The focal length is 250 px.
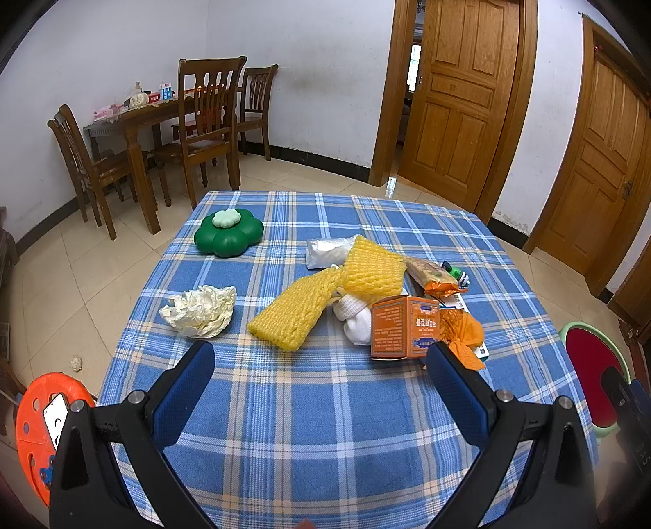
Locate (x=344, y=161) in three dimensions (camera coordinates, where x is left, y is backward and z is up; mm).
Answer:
(-153, -1910, 827)

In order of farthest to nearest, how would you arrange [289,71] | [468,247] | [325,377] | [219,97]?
[289,71] > [219,97] > [468,247] > [325,377]

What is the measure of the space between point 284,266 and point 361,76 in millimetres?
1781

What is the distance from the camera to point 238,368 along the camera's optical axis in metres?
0.197

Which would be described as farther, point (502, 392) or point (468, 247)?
point (468, 247)

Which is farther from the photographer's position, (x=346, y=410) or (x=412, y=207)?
(x=412, y=207)

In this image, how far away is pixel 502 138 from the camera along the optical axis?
4.137 ft

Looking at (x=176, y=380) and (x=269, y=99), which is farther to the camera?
(x=269, y=99)

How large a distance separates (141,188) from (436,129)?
2.078 meters

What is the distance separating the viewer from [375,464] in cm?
14.3

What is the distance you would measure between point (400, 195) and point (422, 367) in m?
1.772

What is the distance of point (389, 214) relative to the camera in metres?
0.426

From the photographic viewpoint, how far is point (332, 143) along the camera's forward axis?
1866 millimetres

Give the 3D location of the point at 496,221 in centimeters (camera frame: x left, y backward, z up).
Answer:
(-122.9, -148.9, 31.8)

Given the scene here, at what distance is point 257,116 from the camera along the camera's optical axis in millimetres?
1945

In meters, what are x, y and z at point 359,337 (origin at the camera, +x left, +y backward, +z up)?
(-0.029, -0.211, -0.063)

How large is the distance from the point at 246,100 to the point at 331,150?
983 millimetres

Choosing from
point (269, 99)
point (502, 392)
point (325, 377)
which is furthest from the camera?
point (269, 99)

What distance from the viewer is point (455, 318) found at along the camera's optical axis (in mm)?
201

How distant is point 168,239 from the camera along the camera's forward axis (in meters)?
1.204

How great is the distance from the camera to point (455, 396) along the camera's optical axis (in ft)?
0.245

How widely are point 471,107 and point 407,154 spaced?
0.727 m

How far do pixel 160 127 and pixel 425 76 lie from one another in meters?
2.474
